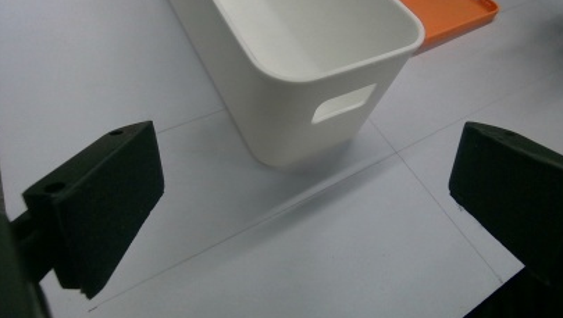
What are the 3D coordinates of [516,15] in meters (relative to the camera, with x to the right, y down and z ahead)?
(0.271, -0.165, 0.340)

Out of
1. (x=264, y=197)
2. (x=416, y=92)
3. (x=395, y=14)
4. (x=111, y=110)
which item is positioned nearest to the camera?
(x=395, y=14)

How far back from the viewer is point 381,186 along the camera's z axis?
8.44 inches

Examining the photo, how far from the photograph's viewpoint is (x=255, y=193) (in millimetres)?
202

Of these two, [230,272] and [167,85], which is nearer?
[230,272]

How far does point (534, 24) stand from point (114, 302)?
475 mm

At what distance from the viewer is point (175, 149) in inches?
8.37

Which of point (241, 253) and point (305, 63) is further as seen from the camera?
point (305, 63)

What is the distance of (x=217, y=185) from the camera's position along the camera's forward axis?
20.2cm

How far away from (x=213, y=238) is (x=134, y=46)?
0.181m

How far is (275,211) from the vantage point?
0.647ft

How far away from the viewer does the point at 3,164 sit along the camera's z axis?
0.194 m

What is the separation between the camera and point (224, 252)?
0.595ft

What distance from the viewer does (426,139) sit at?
0.786ft

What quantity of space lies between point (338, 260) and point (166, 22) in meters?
0.251

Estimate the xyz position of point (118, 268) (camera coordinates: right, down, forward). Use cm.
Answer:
(-9.2, 6.2, 17.2)

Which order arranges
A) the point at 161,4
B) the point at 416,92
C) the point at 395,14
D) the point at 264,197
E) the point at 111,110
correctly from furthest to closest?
1. the point at 161,4
2. the point at 416,92
3. the point at 111,110
4. the point at 264,197
5. the point at 395,14

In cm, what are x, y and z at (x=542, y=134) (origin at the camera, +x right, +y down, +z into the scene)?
(22.6, -2.2, 25.5)

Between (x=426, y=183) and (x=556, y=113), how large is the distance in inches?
6.51

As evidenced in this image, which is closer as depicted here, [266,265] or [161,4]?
[266,265]

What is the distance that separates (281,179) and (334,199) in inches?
1.52

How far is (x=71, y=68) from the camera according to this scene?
0.238 meters

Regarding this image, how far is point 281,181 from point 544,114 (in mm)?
251
